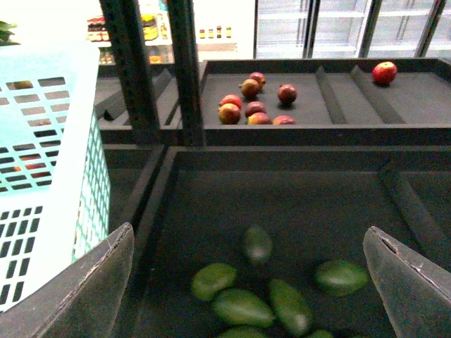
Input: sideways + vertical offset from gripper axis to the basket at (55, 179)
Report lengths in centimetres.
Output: 12.5 left; 3.0 down
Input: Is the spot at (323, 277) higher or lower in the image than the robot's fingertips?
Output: lower
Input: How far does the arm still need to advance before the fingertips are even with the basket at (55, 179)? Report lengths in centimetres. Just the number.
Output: 8.7
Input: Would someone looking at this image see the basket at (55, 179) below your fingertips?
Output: no
